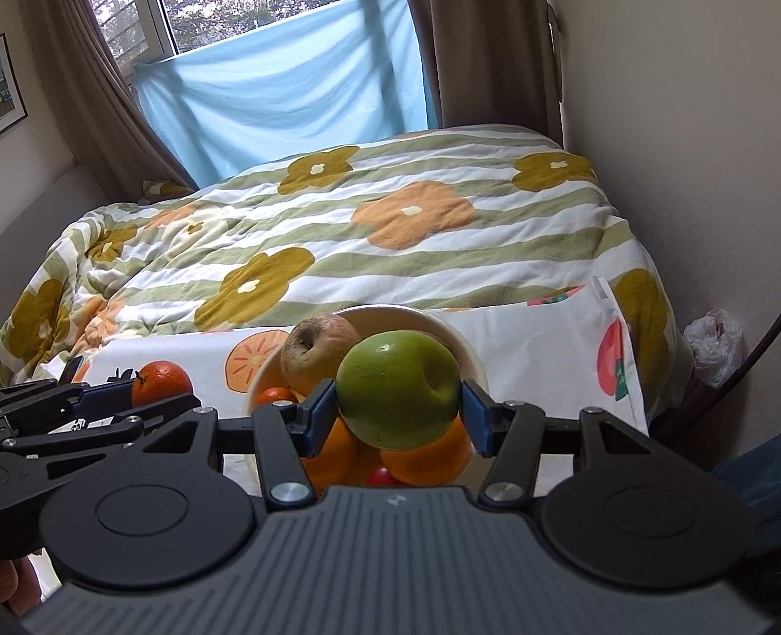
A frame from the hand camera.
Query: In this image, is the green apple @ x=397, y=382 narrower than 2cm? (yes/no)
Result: No.
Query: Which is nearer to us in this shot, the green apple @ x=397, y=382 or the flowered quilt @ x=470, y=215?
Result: The green apple.
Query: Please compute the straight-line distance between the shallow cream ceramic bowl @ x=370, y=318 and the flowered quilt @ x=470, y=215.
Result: 54cm.
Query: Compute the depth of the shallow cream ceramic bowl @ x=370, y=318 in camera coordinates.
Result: 34cm.
